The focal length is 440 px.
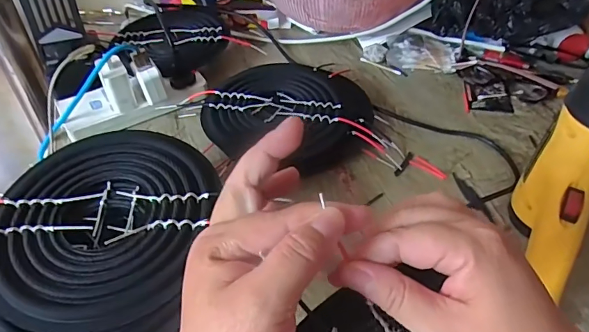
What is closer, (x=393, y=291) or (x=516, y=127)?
(x=393, y=291)

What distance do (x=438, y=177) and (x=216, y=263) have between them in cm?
38.6

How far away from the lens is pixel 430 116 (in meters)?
0.61

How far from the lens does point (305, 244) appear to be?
0.19 meters

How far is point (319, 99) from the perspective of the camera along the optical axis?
558 millimetres

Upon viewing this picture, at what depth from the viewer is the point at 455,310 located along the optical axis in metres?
0.20

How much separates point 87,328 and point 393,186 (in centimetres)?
34.6

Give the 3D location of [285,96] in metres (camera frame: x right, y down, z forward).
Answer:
(-0.012, -0.090, 0.572)

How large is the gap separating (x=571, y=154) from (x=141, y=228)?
361 mm

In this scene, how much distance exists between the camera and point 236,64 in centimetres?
69.8

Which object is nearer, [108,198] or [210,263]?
[210,263]

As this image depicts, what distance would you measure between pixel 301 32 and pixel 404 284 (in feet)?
2.07

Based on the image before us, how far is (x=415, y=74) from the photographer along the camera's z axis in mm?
674

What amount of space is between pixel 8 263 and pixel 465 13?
24.64 inches

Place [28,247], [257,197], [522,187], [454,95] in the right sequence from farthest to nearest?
[454,95] → [522,187] → [28,247] → [257,197]

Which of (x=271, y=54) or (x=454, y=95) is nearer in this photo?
(x=454, y=95)

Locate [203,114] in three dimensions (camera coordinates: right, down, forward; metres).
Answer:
(-0.112, -0.063, 0.548)

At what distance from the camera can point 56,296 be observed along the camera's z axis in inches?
12.01

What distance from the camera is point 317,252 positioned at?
192mm

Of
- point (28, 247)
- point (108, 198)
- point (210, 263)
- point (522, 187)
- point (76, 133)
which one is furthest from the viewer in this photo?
point (76, 133)

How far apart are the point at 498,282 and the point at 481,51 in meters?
0.60

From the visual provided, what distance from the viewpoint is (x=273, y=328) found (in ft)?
0.58

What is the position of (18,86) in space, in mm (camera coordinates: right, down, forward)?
(-489, -140, 784)
